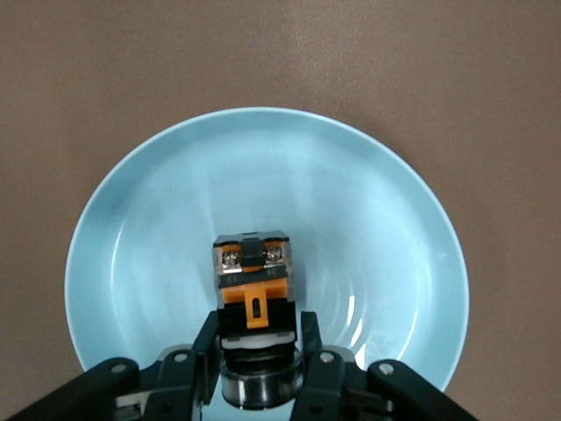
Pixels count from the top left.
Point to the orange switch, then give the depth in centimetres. (252, 281), 13.2 cm
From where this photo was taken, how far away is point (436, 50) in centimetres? 15.1 cm
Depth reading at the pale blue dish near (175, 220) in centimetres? 16.7 cm
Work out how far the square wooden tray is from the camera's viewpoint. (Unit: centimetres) square wooden tray not visible
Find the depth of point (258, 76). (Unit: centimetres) 15.6 cm
